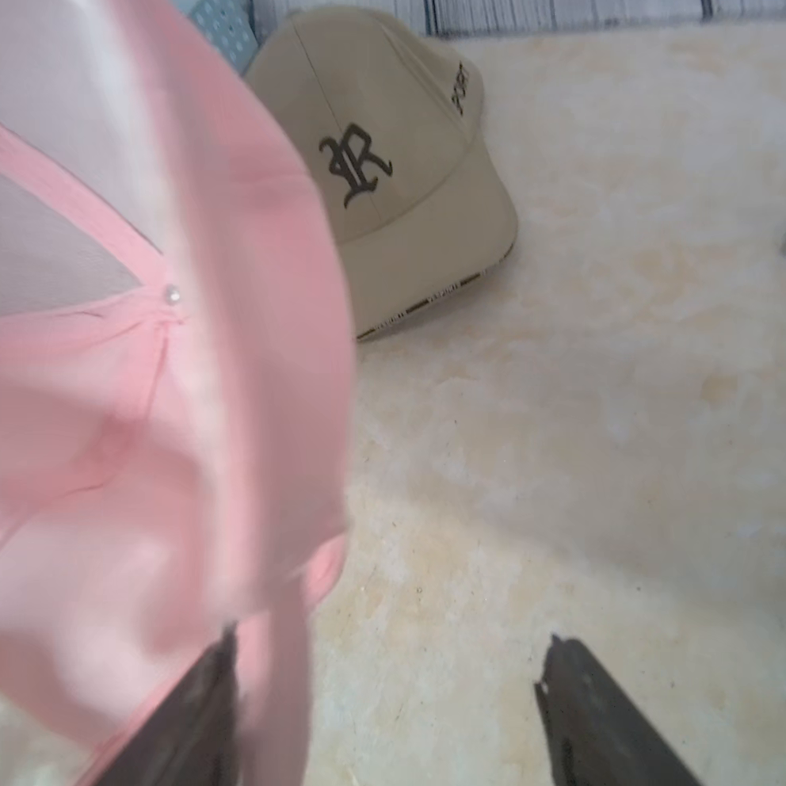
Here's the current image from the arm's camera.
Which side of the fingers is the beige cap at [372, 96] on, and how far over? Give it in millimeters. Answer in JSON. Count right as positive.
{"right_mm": -18}
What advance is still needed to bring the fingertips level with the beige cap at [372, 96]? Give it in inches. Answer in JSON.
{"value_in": 11.8}
